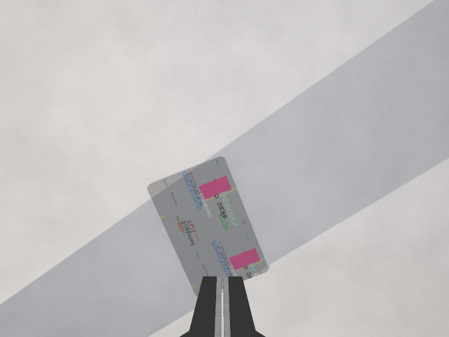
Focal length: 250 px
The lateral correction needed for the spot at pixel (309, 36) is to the right.
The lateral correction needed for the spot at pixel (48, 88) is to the left.
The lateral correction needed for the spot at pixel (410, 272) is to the right.
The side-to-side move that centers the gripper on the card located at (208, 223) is 0.010 meters left.
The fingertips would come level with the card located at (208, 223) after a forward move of 0.056 meters.
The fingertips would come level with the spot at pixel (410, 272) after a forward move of 0.060 meters.
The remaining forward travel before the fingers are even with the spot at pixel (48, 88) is 0.054 meters.
